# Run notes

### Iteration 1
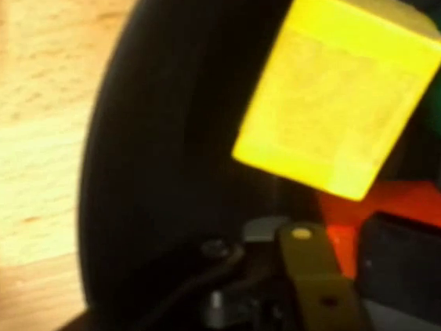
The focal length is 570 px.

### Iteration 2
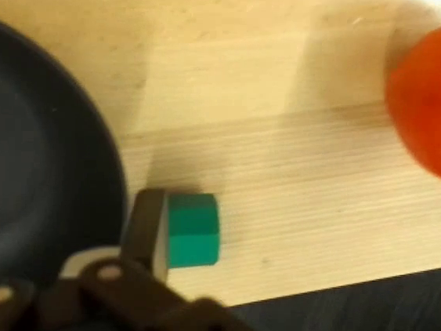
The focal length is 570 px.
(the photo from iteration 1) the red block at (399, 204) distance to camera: 6 inches
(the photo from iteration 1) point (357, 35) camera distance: 5 inches
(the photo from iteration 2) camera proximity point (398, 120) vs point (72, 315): Point (72, 315)
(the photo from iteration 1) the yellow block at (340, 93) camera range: 5 inches
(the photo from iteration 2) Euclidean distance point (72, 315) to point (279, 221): 10 inches
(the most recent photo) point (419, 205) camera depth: 14 inches
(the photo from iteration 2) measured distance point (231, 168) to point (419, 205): 5 inches
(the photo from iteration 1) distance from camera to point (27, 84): 6 inches
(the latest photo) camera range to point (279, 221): 14 inches
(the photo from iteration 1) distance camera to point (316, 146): 5 inches
